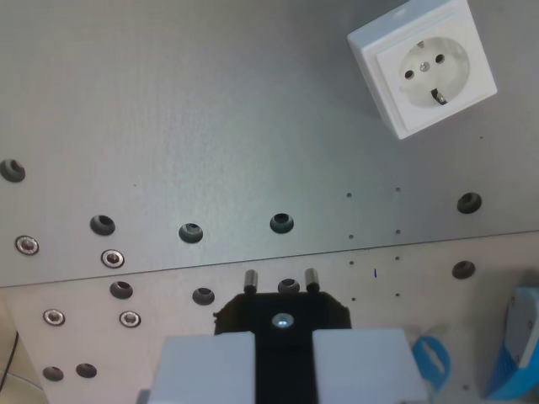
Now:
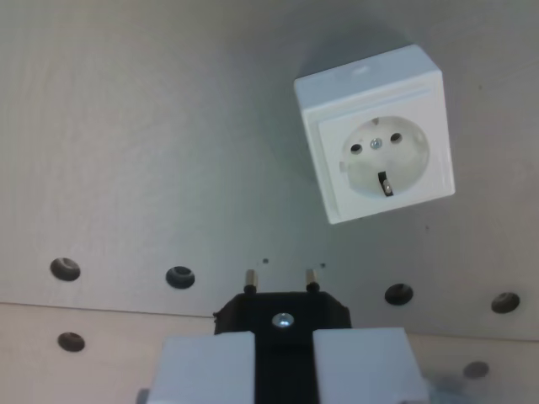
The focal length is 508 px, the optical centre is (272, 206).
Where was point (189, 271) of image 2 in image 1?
[287, 216]
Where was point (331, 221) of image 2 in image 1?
[401, 137]
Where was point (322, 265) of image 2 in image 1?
[398, 189]
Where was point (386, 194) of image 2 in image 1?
[441, 103]
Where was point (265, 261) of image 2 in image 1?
[349, 195]
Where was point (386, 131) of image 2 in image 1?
[430, 54]
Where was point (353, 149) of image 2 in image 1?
[407, 76]
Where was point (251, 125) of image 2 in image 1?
[319, 81]
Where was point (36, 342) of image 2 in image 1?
[176, 302]
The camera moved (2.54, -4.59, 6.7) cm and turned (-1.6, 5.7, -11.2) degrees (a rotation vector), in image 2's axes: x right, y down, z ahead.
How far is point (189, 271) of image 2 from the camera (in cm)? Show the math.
Match in image 1: (287, 216)
Lens distortion: small
With the camera's turn undone = (287, 216) rotated by (1.6, -5.7, 11.2) degrees = (236, 200)
Disparity in y = 200 − 271 = -71 px
Pixels from centre = 200 − 206 = -6 px
Depth = (focal length × move down − pixels from centre × move ahead) / disparity = (508 × (-4.59) − (-6) × 6.7) / (-71) = (-2331.72 − (-40.2)) / (-71) = -2291.52 / (-71) = 32.3 cm
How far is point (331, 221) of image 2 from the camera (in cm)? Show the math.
Match in image 1: (401, 137)
Lens distortion: small
With the camera's turn undone = (401, 137) rotated by (1.6, -5.7, 11.2) degrees = (361, 145)
Disparity in y = 145 − 221 = -76 px
Pixels from centre = 145 − 206 = -61 px
Depth = (focal length × move down − pixels from centre × move ahead) / disparity = (508 × (-4.59) − (-61) × 6.7) / (-76) = (-2331.72 − (-408.7)) / (-76) = -1923.02 / (-76) = 25.3 cm
